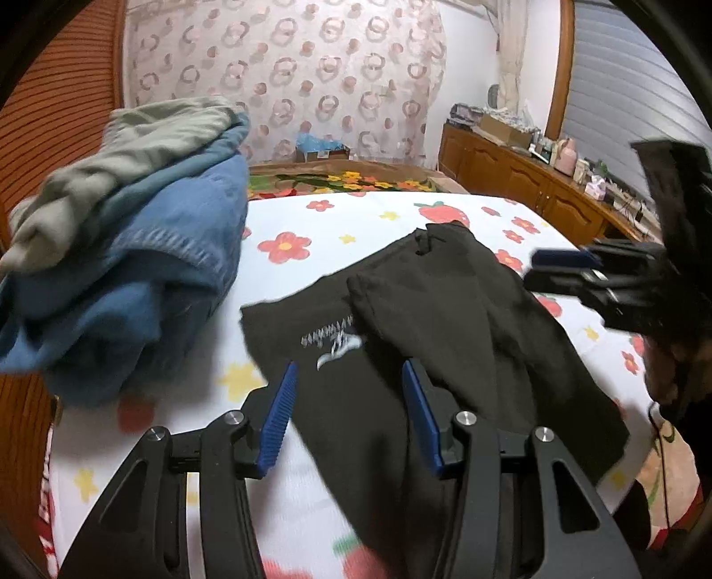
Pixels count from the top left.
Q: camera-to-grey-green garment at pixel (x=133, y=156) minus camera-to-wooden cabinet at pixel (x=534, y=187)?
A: -43.2 inches
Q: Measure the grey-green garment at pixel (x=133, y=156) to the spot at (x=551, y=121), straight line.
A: 86.1 inches
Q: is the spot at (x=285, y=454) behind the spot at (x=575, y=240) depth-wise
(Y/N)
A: N
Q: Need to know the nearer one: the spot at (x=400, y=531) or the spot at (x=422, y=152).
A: the spot at (x=400, y=531)
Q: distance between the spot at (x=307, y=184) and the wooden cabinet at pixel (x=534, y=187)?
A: 48.4 inches
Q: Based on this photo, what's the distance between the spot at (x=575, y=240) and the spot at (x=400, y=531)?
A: 58.5 inches
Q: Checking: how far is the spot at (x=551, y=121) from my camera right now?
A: 47.0 inches
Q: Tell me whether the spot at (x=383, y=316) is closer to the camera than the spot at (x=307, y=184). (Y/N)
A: Y
